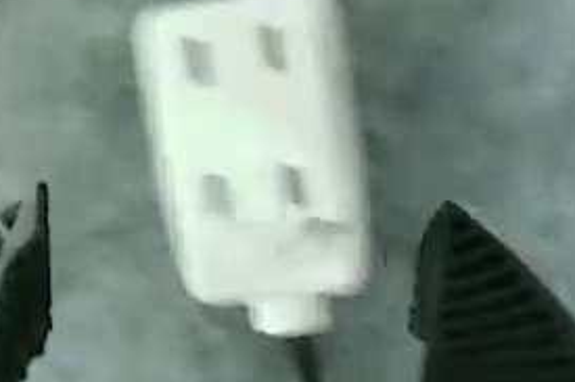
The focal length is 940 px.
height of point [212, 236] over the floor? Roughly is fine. It's 2cm up.
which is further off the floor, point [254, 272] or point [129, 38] It's point [254, 272].
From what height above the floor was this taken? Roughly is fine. The camera is at 17cm.
